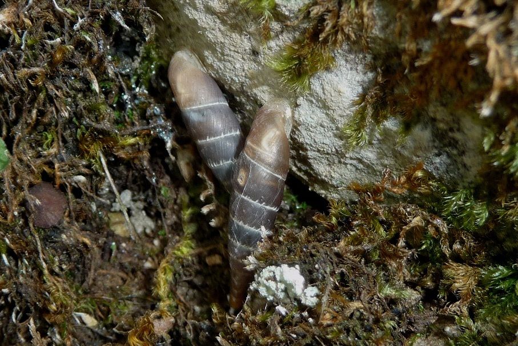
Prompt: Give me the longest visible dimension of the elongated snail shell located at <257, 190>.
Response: 0.7 in.

